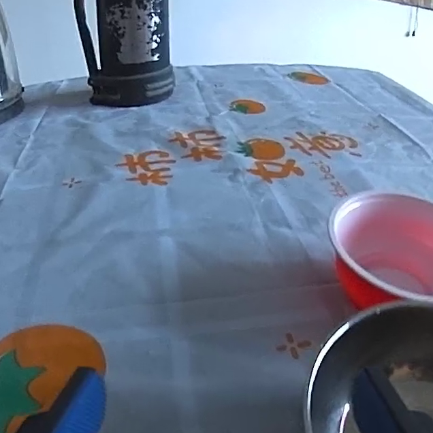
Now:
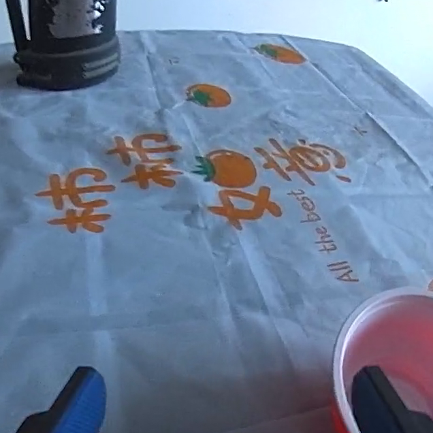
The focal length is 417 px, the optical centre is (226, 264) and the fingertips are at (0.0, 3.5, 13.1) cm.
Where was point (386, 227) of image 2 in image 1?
[389, 182]
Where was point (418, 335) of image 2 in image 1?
[405, 231]
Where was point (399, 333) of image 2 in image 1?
[388, 231]
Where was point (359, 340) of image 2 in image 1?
[354, 230]
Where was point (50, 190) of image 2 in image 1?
[125, 163]
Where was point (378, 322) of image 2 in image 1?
[368, 217]
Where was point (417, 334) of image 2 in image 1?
[404, 230]
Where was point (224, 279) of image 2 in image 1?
[258, 209]
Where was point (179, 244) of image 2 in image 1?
[224, 190]
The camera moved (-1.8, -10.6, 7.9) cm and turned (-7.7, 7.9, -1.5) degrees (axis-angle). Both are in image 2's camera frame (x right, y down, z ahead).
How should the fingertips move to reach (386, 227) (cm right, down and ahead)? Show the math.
Match in image 1: (389, 182)
Lens distortion: significant, but it mostly cancels in the depth
Without the rotation = (389, 182) rotated by (7.7, -7.9, 1.5) degrees = (333, 130)
Parallax in y = 130 − 227 = -97 px
Pixels from centre = 130 − 264 = -134 px
Depth = (focal length × move down − pixels from centre × move ahead) ÷ parallax = (417 × (-10.6) − (-134) × 7.9) ÷ (-97) = (-4420.2 − (-1058.6)) ÷ (-97) = -3361.6 ÷ (-97) = 34.7 cm
Right of the camera ≈ 14.0 cm
Down from the camera ≈ -3.3 cm
Offset = (right, down, depth) − fingertips = (14.0, -3.3, 34.7) − (0.0, 3.5, 13.1) = (14.0, -6.8, 21.6) cm
Between the fingers? no
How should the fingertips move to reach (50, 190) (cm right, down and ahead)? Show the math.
Match in image 1: (125, 163)
Lens distortion: significant, but it mostly cancels in the depth
Without the rotation = (125, 163) rotated by (7.7, -7.9, 1.5) degrees = (59, 91)
Parallax in y = 91 − 190 = -99 px
Pixels from centre = 91 − 264 = -173 px
Depth = (focal length × move down − pixels from centre × move ahead) ÷ parallax = (417 × (-10.6) − (-173) × 7.9) ÷ (-99) = (-4420.2 − (-1366.7)) ÷ (-99) = -3053.5 ÷ (-99) = 30.8 cm
Right of the camera ≈ -14.1 cm
Down from the camera ≈ -5.9 cm
Offset = (right, down, depth) − fingertips = (-14.1, -5.9, 30.8) − (0.0, 3.5, 13.1) = (-14.1, -9.4, 17.7) cm
Between the fingers? no
